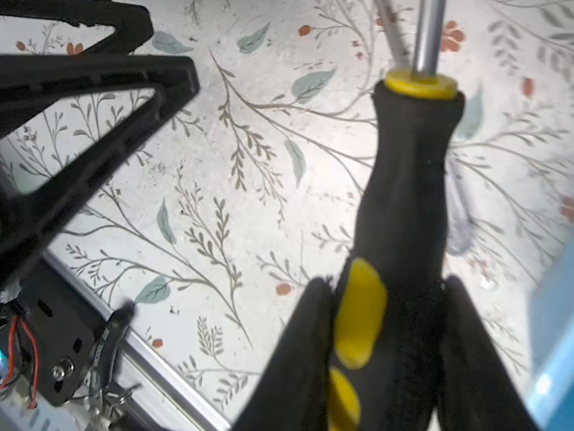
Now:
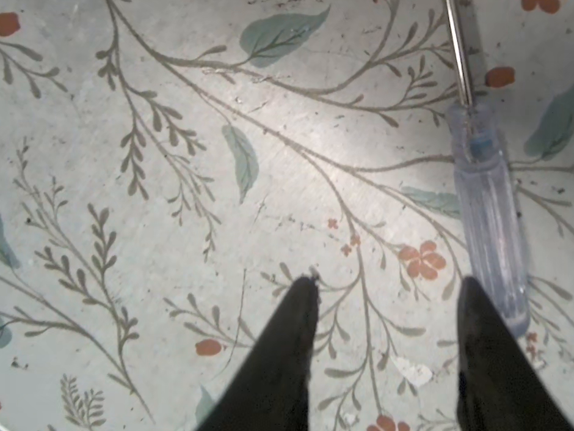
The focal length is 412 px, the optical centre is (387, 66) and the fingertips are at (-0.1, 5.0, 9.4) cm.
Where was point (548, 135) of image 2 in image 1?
[467, 123]
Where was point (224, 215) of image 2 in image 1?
[288, 196]
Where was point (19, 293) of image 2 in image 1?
[175, 260]
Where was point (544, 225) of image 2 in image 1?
[477, 183]
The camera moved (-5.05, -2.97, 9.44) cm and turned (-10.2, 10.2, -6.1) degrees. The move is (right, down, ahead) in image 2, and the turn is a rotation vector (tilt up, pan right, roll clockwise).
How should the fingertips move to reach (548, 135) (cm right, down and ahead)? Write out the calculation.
In image 1: (467, 123)
Lens distortion: small
Without the rotation = (467, 123) rotated by (10.2, -10.2, 6.1) degrees = (390, 53)
Parallax in x = 390 − 548 = -158 px
Pixels from centre = 390 − 387 = 3 px
Depth = (focal length × move right − pixels from centre × move ahead) / parallax = (412 × (-5.05) − 3 × 9.44) / (-158) = (-2080.6 − 28.32) / (-158) = -2108.92 / (-158) = 13.3 cm
Right of the camera ≈ 5.3 cm
Down from the camera ≈ 2.1 cm
Offset = (right, down, depth) − fingertips = (5.3, 2.1, 13.3) − (-0.1, 5.0, 9.4) = (5.4, -2.9, 3.9) cm
If I closed now, would that point be between the fingertips? no
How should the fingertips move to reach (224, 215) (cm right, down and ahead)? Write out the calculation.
In image 1: (288, 196)
Lens distortion: small
Without the rotation = (288, 196) rotated by (10.2, -10.2, 6.1) degrees = (201, 109)
Parallax in y = 109 − 215 = -106 px
Pixels from centre = 109 − 66 = 43 px
Depth = (focal length × move down − pixels from centre × move ahead) / parallax = (412 × (-2.97) − 43 × 9.44) / (-106) = (-1223.64 − 405.92) / (-106) = -1629.56 / (-106) = 15.4 cm
Right of the camera ≈ -6.1 cm
Down from the camera ≈ 5.2 cm
Offset = (right, down, depth) − fingertips = (-6.1, 5.2, 15.4) − (-0.1, 5.0, 9.4) = (-6.0, 0.2, 6.0) cm
If I closed now, would that point be between the fingertips? no
